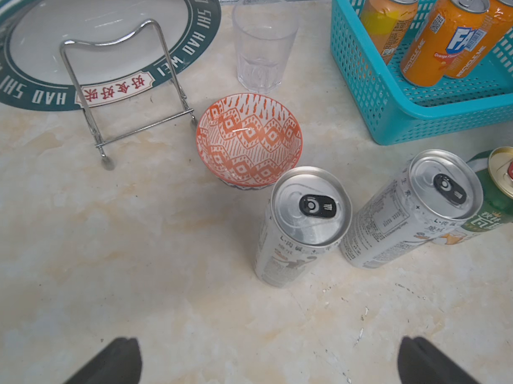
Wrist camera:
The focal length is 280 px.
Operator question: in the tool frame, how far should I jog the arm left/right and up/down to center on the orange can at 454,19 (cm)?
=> 23.7 centimetres right, 10.3 centimetres up
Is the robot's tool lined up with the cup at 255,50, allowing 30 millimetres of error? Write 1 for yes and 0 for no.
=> 0
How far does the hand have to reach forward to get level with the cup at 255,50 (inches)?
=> About 11.9 inches
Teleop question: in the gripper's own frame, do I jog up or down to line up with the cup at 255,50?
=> Up
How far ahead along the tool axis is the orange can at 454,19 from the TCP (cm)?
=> About 33.3 centimetres
